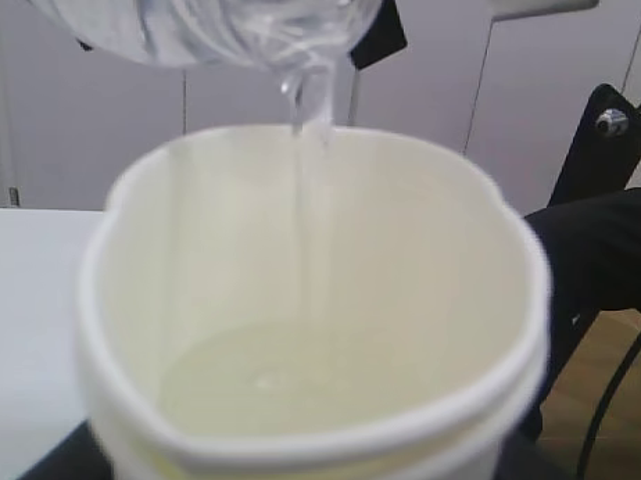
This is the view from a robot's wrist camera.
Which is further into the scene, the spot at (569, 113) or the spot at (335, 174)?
The spot at (569, 113).
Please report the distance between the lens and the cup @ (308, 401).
132 millimetres.
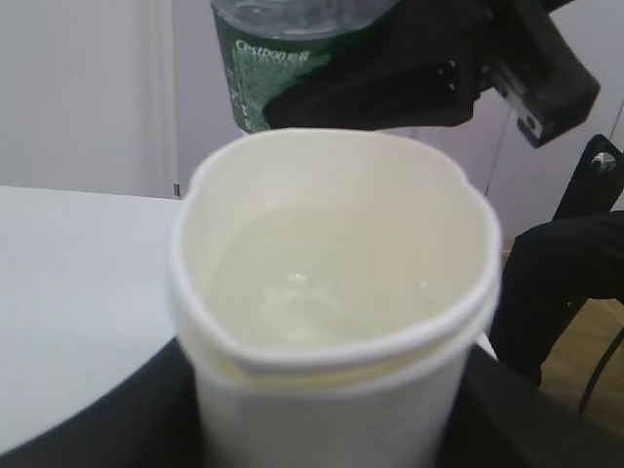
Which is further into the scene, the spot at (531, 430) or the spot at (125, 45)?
The spot at (125, 45).
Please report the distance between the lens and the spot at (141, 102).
1195 millimetres.
